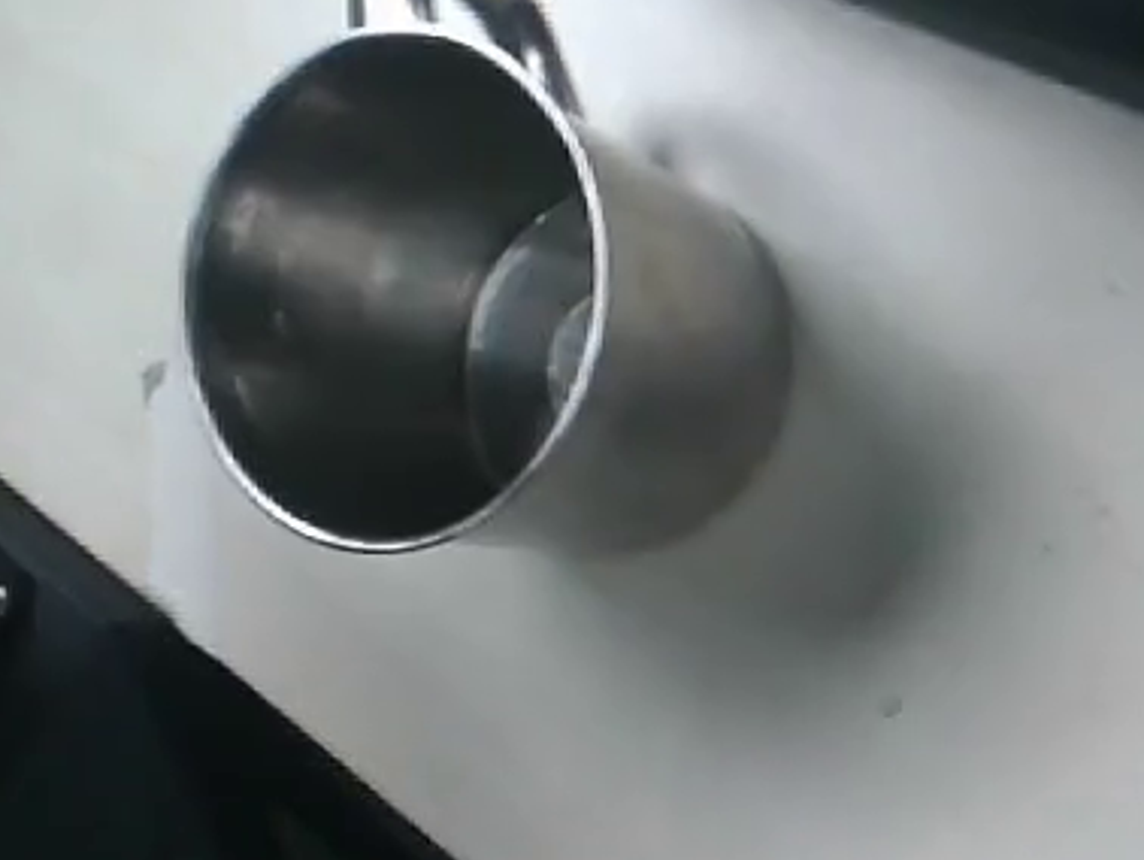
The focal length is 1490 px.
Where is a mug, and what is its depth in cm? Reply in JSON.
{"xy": [643, 343], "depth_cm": 23.7}
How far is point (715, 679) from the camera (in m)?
0.304
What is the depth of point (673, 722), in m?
0.309
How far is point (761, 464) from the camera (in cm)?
29.8
